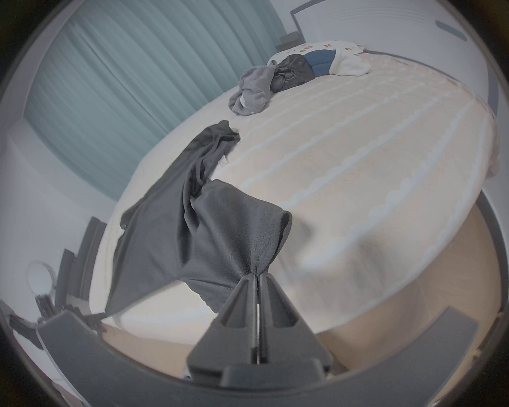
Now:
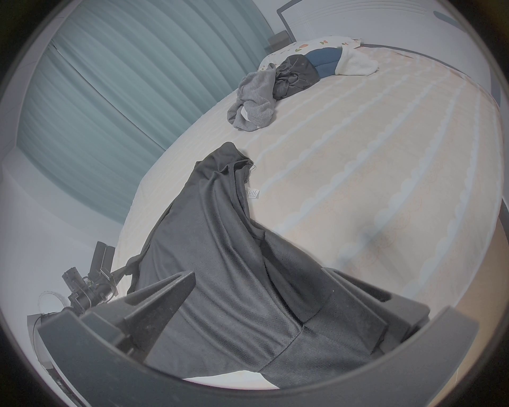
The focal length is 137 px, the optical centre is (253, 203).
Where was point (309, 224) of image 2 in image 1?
[273, 177]
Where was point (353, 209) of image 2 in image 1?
[310, 166]
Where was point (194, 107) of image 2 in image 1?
[201, 95]
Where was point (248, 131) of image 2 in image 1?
[243, 115]
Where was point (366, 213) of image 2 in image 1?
[320, 169]
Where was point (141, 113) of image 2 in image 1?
[149, 95]
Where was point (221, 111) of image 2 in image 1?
[225, 99]
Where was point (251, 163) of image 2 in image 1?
[238, 139]
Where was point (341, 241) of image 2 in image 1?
[296, 187]
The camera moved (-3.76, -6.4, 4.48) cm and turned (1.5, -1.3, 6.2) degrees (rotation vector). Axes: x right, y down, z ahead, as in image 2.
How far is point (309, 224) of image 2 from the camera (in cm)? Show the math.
Match in image 1: (273, 177)
Lens distortion: small
With the camera's turn undone = (273, 177) rotated by (-1.5, 1.3, -6.2) degrees = (273, 178)
Disparity in y = 178 − 224 = -46 px
Pixels from centre = 178 − 203 = -25 px
Depth = (focal length × move down − pixels from centre × move ahead) / disparity = (137 × (-6.4) − (-25) × 4.48) / (-46) = (-876.8 − (-112)) / (-46) = -764.8 / (-46) = 16.6 cm
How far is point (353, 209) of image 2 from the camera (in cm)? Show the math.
Match in image 1: (310, 166)
Lens distortion: too large to triangulate
Estimated depth ≈ 14.0 cm
